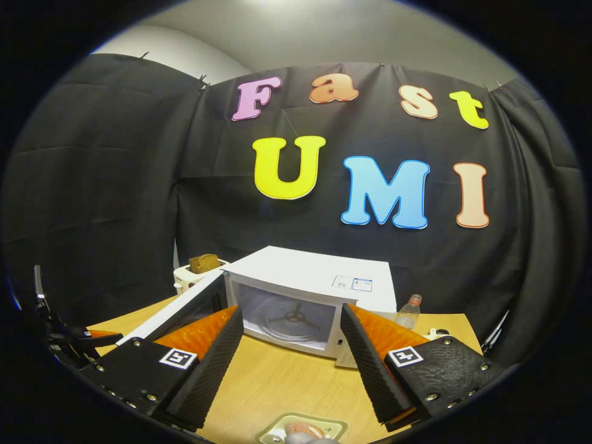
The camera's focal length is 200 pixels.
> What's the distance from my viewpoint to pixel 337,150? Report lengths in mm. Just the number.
734
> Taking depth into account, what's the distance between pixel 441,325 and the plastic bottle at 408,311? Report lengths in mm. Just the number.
289
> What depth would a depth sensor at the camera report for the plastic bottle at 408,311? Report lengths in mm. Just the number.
379
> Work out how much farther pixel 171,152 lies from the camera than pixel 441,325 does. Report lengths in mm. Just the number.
433
